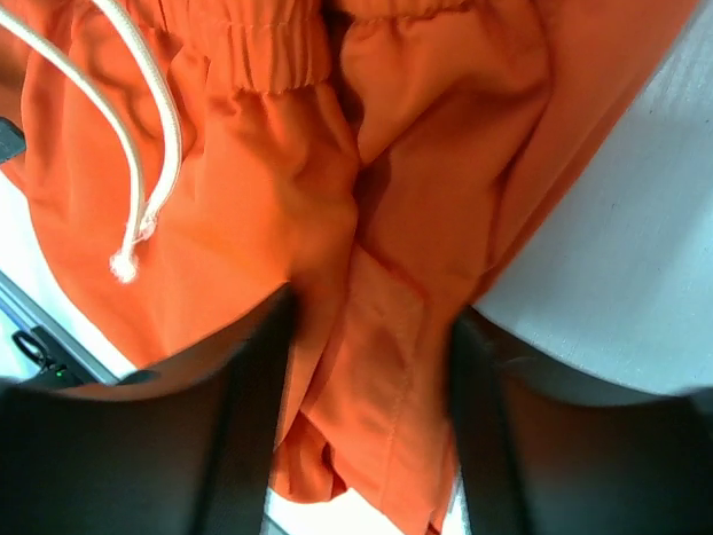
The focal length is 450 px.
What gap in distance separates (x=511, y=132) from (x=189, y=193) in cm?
12.5

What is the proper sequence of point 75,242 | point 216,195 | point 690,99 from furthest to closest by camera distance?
point 75,242, point 216,195, point 690,99

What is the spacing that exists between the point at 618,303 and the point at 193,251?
16.1 cm

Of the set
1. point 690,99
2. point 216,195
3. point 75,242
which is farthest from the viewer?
point 75,242

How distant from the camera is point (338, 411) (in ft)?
0.55

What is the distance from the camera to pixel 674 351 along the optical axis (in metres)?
0.13

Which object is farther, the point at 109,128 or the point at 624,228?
the point at 109,128

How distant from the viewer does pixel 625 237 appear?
0.411 ft

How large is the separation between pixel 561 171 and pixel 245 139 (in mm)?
100

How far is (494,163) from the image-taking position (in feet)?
0.42

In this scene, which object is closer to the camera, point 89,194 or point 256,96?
point 256,96

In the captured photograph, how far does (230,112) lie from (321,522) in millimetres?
277

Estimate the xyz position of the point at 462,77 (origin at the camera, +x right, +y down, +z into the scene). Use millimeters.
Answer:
(30, -54, 120)

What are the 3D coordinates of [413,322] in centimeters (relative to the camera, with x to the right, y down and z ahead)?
(1.9, 1.9, 14.5)

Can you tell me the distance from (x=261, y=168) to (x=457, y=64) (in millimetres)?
69

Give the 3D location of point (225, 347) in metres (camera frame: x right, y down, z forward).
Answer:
(-0.031, 0.019, 0.101)

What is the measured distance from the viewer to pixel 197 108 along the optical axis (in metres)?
0.16

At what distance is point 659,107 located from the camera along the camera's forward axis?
0.11 m

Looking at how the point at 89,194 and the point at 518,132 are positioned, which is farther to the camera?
the point at 89,194

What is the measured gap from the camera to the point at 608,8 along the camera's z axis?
10.6cm

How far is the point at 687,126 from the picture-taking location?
10.9cm

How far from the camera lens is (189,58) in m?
0.16

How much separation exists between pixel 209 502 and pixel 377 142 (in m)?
0.11
